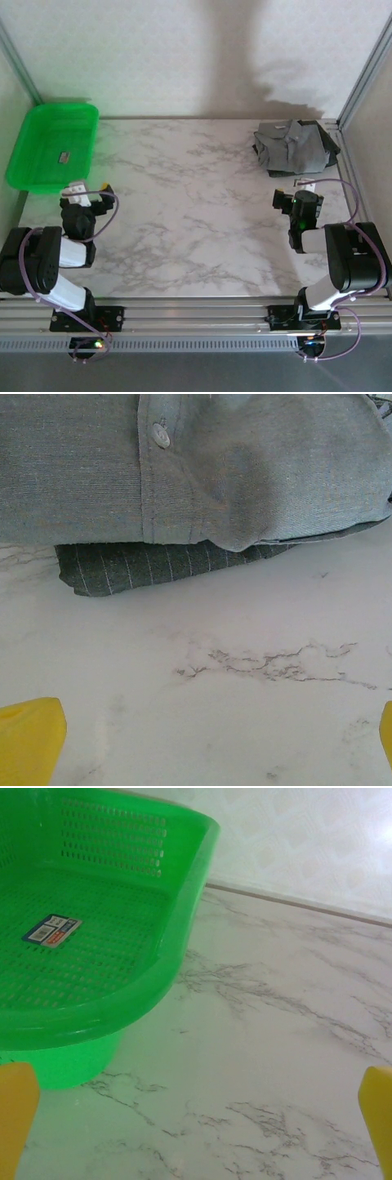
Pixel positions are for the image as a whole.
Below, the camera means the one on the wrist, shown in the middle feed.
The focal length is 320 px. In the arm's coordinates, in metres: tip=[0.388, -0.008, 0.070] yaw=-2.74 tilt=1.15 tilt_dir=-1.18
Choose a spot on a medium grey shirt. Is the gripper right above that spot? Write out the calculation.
Medium grey shirt: at (204, 468)
Spot straight below the gripper: (220, 765)
Offset right in the image ~ -0.011 m
Offset up in the image ~ 0.121 m
Image right, in the arm's axes = (cos(yaw), sin(yaw)) = (cos(-2.74), sin(-2.74)) = (-0.920, -0.391)
Image up, in the arm's axes = (-sin(yaw), cos(yaw)) = (0.391, -0.920)
Move = offset right * image right + offset up * image up = -0.011 * (-0.920, -0.391) + 0.121 * (0.391, -0.920) = (0.057, -0.107) m
Goal = tip + move = (0.388, -0.008) + (0.057, -0.107) = (0.445, -0.115) m
Distance to move = sqrt(0.057**2 + (-0.107)**2) = 0.121 m
Lined up (within 0.02 m)? 0.121 >= 0.02, so no
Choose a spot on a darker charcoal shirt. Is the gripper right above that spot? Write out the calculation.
Darker charcoal shirt: at (147, 569)
Spot straight below the gripper: (220, 765)
Offset right in the image ~ -0.042 m
Offset up in the image ~ 0.093 m
Image right, in the arm's axes = (cos(yaw), sin(yaw)) = (cos(-2.74), sin(-2.74)) = (-0.920, -0.391)
Image up, in the arm's axes = (-sin(yaw), cos(yaw)) = (0.391, -0.920)
Move = offset right * image right + offset up * image up = -0.042 * (-0.920, -0.391) + 0.093 * (0.391, -0.920) = (0.075, -0.069) m
Goal = tip + move = (0.388, -0.008) + (0.075, -0.069) = (0.463, -0.077) m
Distance to move = sqrt(0.075**2 + (-0.069)**2) = 0.102 m
Lined up (within 0.02 m)? 0.102 >= 0.02, so no
